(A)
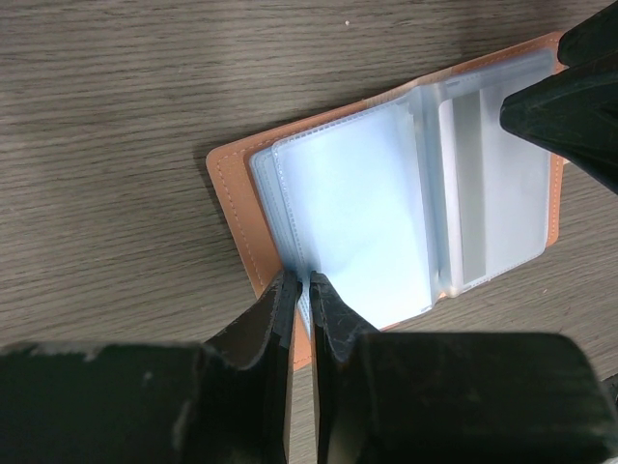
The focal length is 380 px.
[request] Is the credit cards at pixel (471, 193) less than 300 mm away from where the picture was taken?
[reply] Yes.
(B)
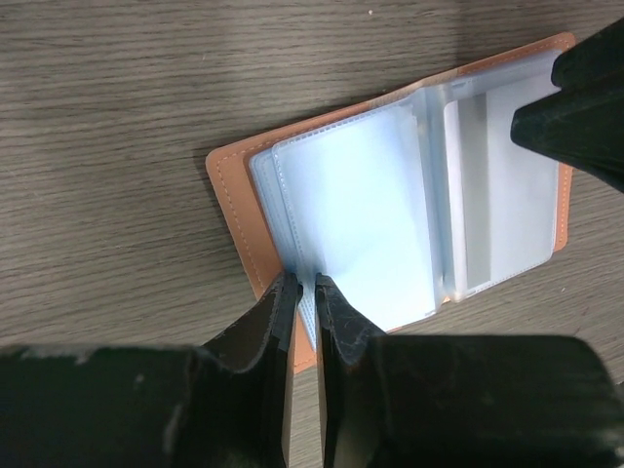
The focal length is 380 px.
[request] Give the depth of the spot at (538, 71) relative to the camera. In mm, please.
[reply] Around 149 mm.
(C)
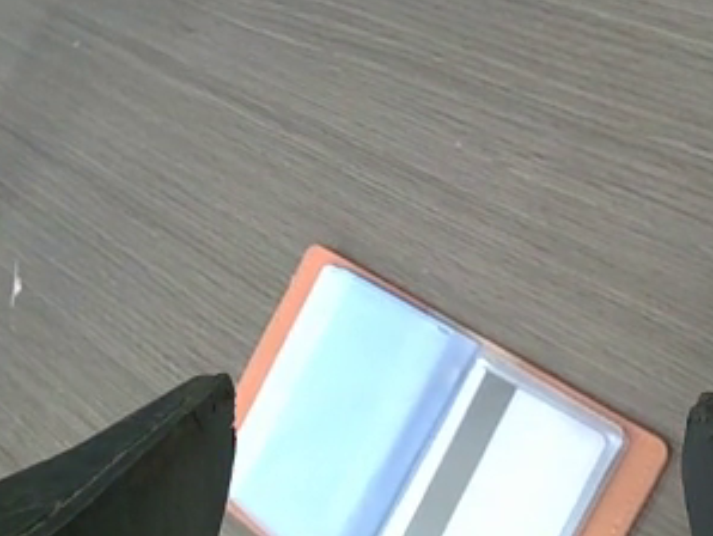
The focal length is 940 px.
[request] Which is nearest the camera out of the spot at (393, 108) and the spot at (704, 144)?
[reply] The spot at (704, 144).
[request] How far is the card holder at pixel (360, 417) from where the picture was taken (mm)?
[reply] Around 331 mm.
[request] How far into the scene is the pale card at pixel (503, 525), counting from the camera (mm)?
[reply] Around 293 mm.
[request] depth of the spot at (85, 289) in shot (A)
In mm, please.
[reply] Around 128 mm.
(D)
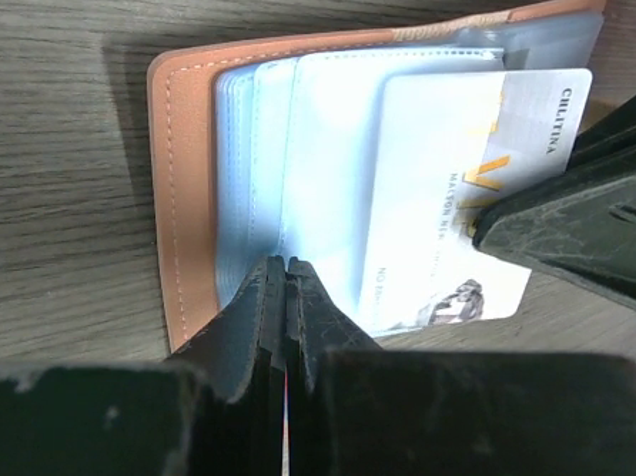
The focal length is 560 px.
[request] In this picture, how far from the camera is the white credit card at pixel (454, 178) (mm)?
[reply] Around 149 mm.
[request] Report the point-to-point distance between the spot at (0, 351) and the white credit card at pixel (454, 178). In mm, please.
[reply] Around 116 mm.
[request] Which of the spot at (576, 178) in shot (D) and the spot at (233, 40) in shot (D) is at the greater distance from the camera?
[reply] The spot at (576, 178) in shot (D).
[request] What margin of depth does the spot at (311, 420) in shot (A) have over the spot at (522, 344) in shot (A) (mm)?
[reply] Around 156 mm.
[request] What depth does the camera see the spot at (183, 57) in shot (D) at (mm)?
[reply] Around 112 mm.
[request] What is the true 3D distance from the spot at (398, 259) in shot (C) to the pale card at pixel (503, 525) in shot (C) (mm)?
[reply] Around 107 mm.
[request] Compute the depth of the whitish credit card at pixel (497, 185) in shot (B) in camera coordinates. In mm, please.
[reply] Around 161 mm.
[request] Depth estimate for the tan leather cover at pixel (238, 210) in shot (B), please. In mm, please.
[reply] Around 132 mm.
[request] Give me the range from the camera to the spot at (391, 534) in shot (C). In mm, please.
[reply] Around 314 mm.
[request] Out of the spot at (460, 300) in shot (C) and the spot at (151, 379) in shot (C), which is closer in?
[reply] The spot at (460, 300) in shot (C).
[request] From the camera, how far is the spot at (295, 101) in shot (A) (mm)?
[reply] Around 132 mm.
